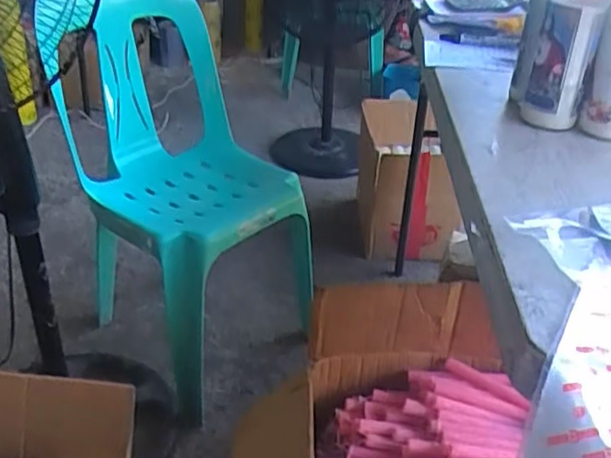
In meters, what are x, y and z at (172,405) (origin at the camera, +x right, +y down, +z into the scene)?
(-0.262, 0.348, 1.305)

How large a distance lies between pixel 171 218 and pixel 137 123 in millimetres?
256

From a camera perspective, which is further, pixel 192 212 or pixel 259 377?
pixel 259 377

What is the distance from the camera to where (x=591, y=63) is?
2.683 ft

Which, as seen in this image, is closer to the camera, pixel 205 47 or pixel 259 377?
pixel 205 47

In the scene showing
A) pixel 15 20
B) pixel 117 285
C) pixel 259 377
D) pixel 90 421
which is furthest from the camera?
pixel 15 20

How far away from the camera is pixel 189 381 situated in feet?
4.287

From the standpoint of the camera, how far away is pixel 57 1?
108.7cm

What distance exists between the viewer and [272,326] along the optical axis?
159.5cm

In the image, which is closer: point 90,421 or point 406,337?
point 90,421

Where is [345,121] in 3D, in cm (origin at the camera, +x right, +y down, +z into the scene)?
(14.9, -40.5, 243.6)

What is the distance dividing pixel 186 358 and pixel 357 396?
0.379m

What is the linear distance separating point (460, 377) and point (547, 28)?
58.4 centimetres

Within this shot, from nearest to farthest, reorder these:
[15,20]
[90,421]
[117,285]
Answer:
[90,421] → [117,285] → [15,20]

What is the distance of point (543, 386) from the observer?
464 millimetres

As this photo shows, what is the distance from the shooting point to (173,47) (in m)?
2.643

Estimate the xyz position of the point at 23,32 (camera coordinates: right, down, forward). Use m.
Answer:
(-0.915, -0.636, 2.112)

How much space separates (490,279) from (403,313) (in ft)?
1.605

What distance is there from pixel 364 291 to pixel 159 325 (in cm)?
69.1

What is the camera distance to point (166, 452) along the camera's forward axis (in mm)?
1246

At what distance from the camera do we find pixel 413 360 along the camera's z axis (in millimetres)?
1132

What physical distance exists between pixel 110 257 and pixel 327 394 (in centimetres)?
80.9

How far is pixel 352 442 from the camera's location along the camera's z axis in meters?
1.029
